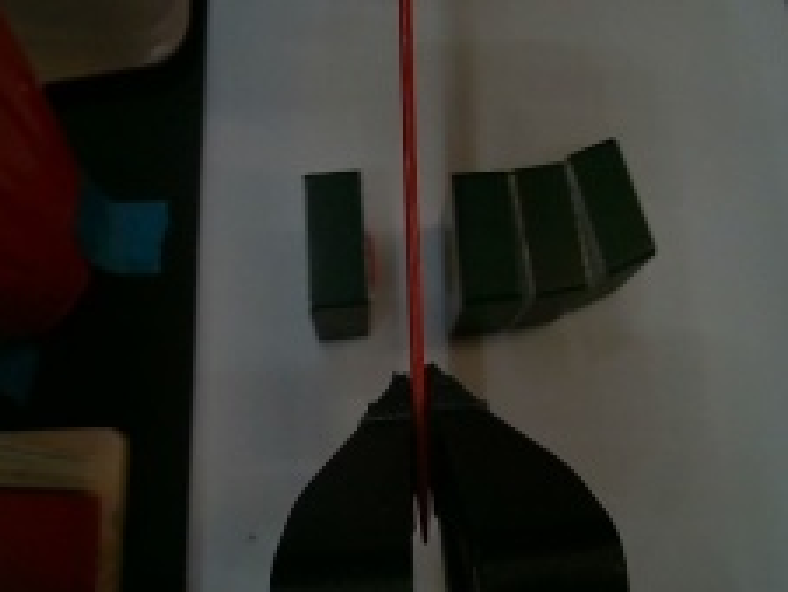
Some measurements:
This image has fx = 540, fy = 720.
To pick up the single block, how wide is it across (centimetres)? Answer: 1.7
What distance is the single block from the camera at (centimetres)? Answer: 17.4
